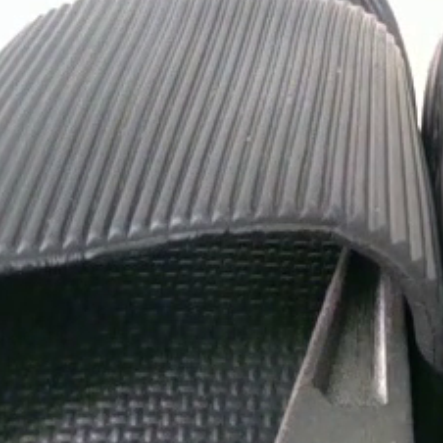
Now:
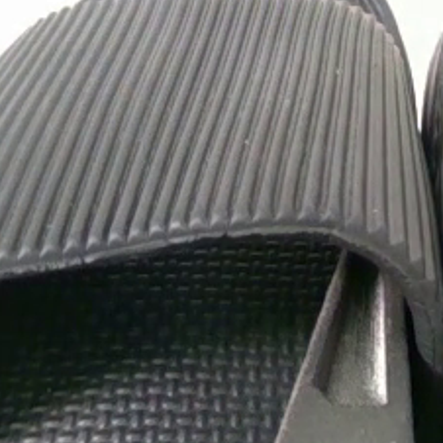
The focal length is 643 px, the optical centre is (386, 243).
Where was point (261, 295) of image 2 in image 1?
moved
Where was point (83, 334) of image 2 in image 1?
on the gripper
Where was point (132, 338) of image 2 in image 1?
on the gripper
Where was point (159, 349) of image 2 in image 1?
on the gripper
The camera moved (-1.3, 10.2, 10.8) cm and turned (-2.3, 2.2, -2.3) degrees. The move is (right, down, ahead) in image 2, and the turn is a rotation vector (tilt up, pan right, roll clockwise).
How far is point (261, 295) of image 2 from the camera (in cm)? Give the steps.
Same point in image 1: it moved, so can't triangulate
Depth by eye ≈ 10.9 cm
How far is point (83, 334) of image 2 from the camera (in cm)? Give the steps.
Same point in image 1: it moves with the camera, so can't triangulate
Depth by eye ≈ 10.4 cm
